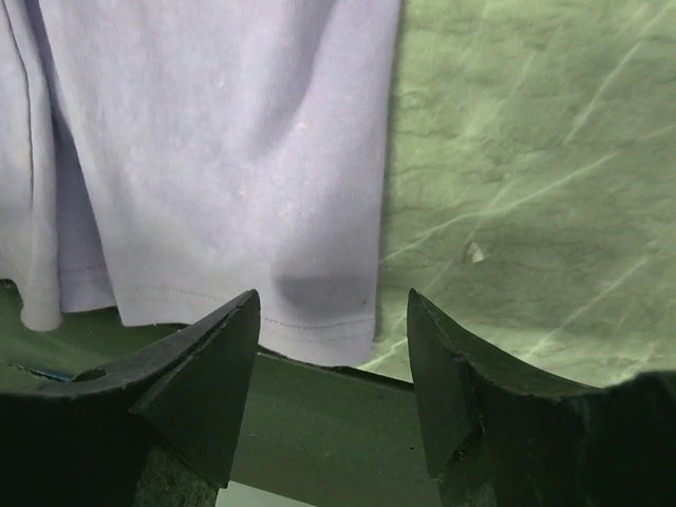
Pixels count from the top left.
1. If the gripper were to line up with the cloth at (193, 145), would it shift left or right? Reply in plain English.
The side of the gripper that the cloth is on is the left.
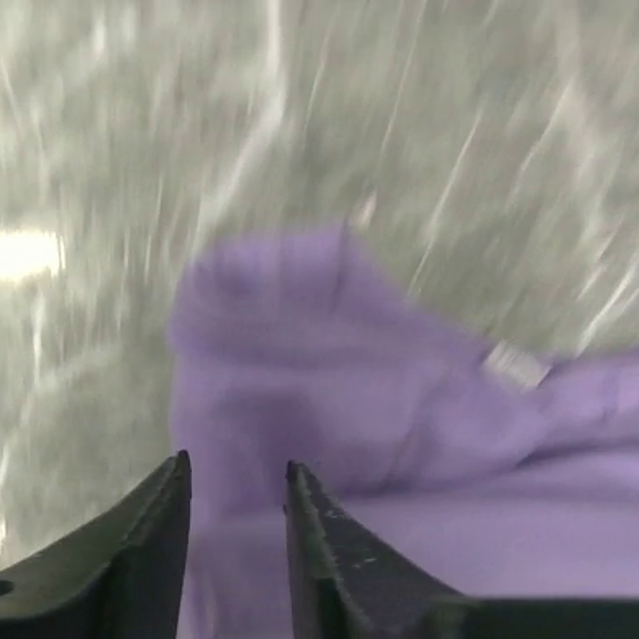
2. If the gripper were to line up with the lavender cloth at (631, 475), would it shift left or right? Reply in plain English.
The side of the gripper that the lavender cloth is on is the right.
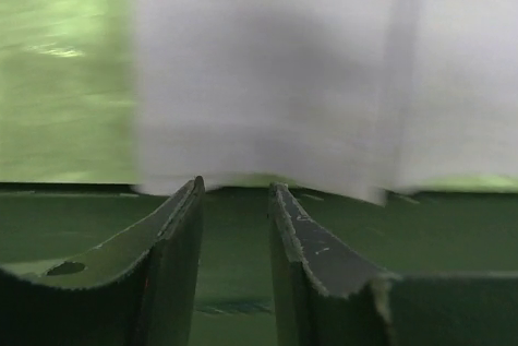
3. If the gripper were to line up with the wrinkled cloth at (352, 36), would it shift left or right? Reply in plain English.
The side of the gripper that the wrinkled cloth is on is the right.
